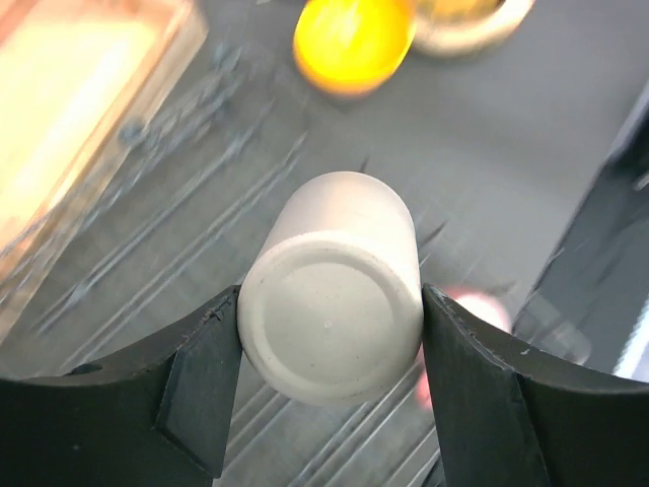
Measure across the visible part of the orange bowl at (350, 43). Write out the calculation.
Actual span ≈ 12.5 cm
Opposite edges: (293, 48), (409, 48)
Span in the image = 409 - 293 = 116 px
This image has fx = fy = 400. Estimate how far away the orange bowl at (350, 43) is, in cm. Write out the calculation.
Depth = focal length * actual span / span in the image = 400 * 12.5 / 116 = 43.1 cm
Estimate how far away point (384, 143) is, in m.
0.48
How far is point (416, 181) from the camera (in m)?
0.47
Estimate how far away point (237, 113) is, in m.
0.49
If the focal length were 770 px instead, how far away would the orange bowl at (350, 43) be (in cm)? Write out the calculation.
Depth = focal length * actual span / span in the image = 770 * 12.5 / 116 = 83.0 cm
